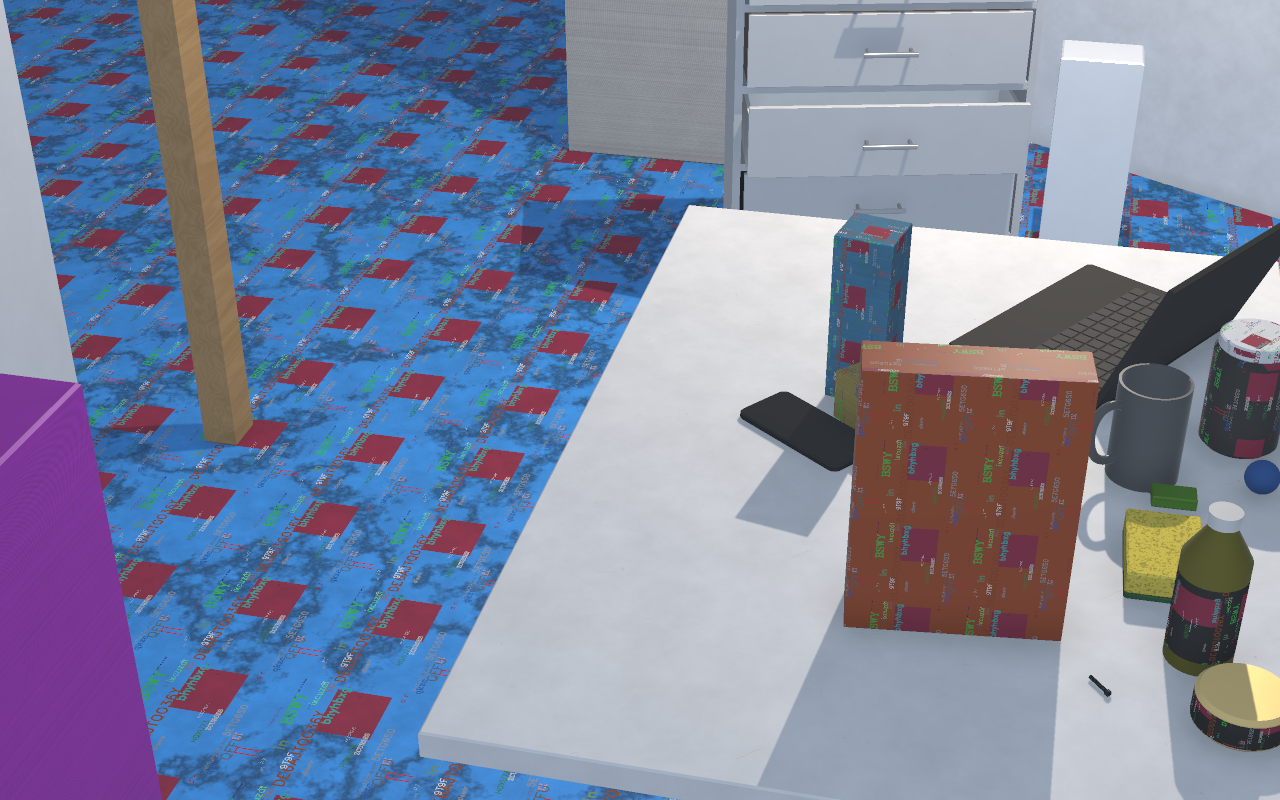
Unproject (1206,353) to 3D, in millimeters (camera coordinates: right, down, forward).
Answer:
(678, -56, 2115)

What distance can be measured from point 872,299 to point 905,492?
1.354 feet

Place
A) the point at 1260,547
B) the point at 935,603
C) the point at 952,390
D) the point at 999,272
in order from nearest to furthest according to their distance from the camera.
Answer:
the point at 952,390
the point at 935,603
the point at 1260,547
the point at 999,272

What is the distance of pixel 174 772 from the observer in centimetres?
258.8

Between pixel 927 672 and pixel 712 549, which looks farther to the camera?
pixel 712 549

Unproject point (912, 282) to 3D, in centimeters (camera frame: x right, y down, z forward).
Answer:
(35.1, -15.1, 227.7)

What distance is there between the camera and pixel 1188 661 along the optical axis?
1601mm

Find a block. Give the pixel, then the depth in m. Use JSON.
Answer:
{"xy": [1173, 497], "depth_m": 1.829}

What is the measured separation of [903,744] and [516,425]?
76.87 inches

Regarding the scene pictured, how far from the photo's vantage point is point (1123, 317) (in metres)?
2.17

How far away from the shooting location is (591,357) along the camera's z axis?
3635mm

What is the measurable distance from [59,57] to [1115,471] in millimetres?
4112

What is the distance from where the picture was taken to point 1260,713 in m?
1.51

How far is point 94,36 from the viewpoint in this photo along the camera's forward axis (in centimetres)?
532.6

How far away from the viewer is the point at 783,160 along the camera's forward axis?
3527 millimetres

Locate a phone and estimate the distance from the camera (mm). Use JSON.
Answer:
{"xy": [804, 429], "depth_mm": 1956}

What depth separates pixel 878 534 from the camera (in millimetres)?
1610

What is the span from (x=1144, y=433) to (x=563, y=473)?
0.61 meters

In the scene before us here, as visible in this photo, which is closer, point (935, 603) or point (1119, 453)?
point (935, 603)
